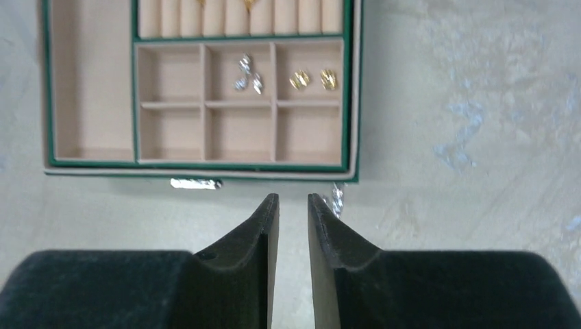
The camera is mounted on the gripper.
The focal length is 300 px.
<question>The green jewelry box @ (148,114) should sit in the middle of the final image. Adding canvas is not allowed, only trimming: which side, left or right?</question>
<answer>right</answer>
<question>If a grasp were aimed at the exact centre of this view, on which side of the green jewelry box @ (148,114) would the gripper close, left or right?</question>
<answer>right</answer>
